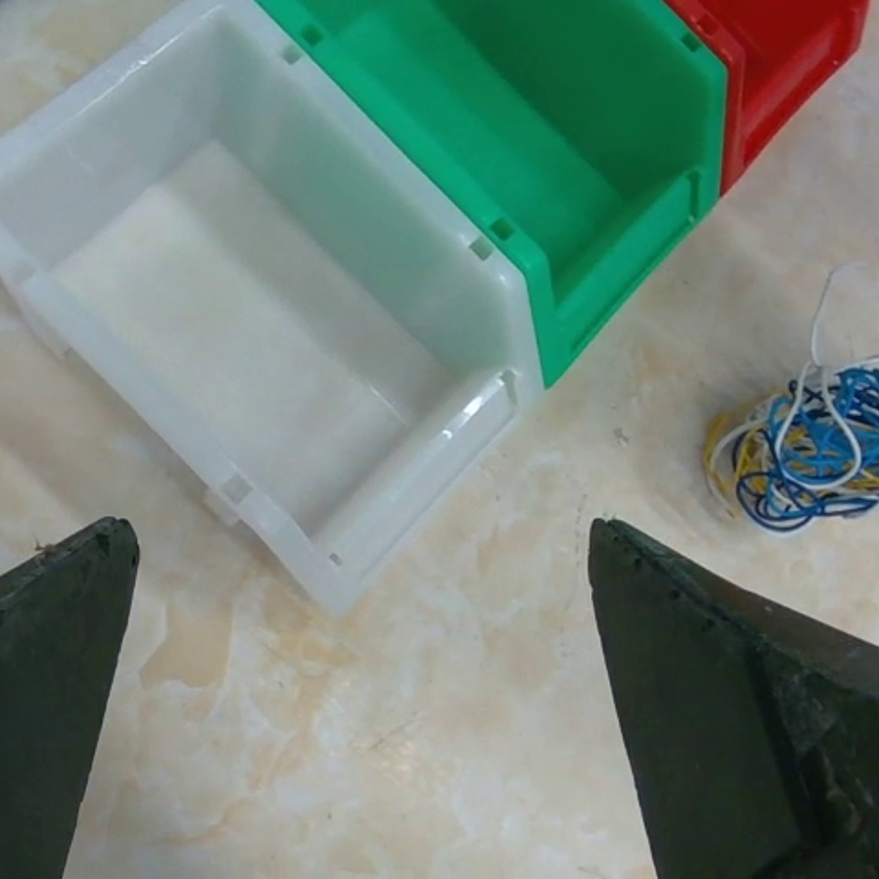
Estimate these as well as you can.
the green plastic bin at (548, 99) from gripper fingertips (mm): 276
range to the white bin at (224, 248) from gripper tips (mm): 204
side shift to align with the red plastic bin at (781, 41) (mm; count right as positive): 201
the red plastic bin at (781, 41) approach-axis distance ahead of gripper (mm): 306
